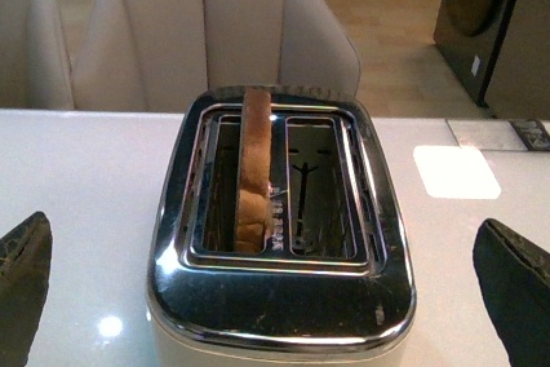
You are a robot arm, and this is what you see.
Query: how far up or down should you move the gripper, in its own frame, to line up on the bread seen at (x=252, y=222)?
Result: 5.7 inches down
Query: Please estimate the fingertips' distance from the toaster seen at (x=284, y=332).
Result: Around 7.0 inches
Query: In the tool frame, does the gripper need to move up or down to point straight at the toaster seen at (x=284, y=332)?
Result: Down
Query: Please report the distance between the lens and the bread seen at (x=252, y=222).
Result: Around 12.5 inches
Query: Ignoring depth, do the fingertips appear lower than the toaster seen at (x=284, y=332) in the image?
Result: No
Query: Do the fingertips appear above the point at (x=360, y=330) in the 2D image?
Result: Yes
